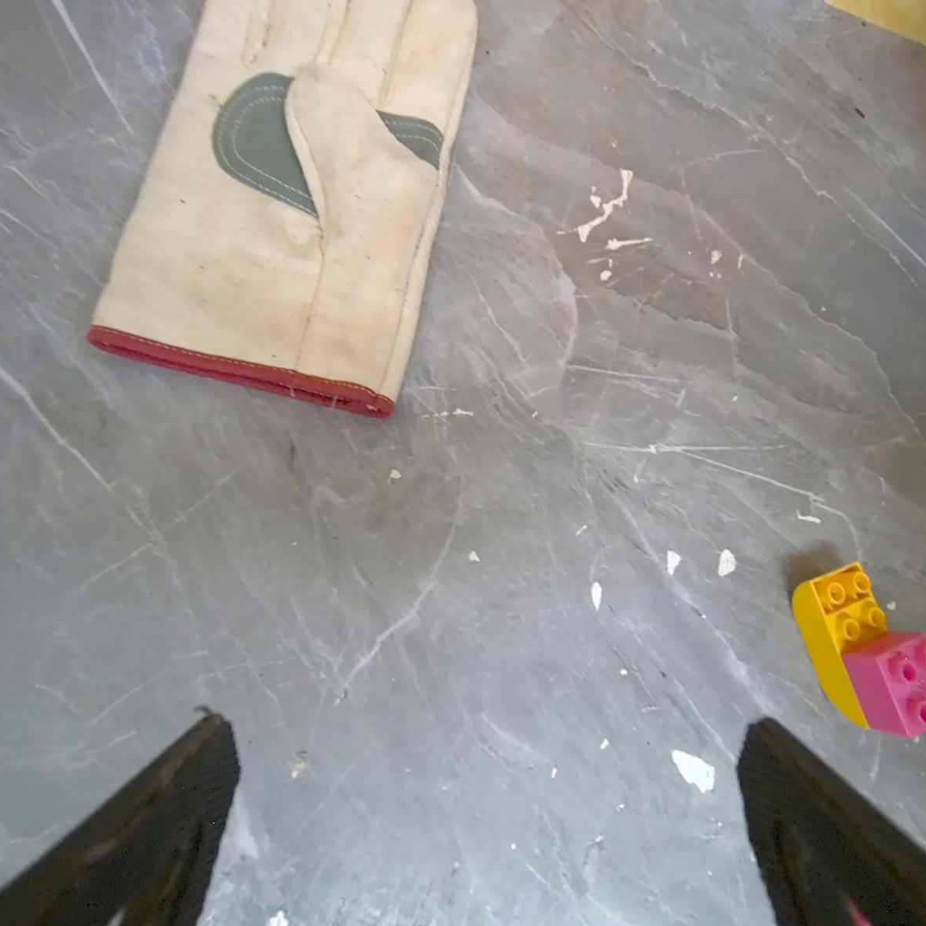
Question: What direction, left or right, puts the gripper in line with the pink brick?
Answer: Pretty sure it's right.

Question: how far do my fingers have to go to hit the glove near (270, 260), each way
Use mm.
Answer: To get to the glove: 96 mm to the left, 53 mm up and 188 mm forward.

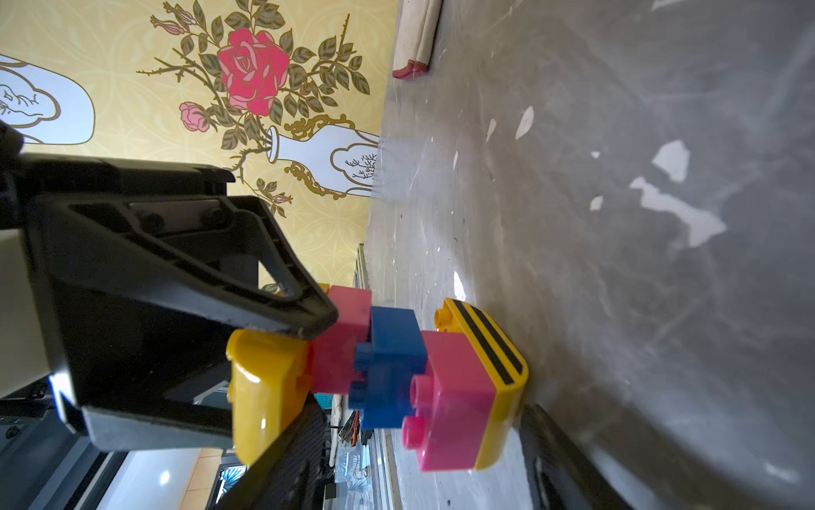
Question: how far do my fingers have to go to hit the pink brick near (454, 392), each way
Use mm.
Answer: To get to the pink brick near (454, 392): 10 mm to the right, 21 mm up and 7 mm back.

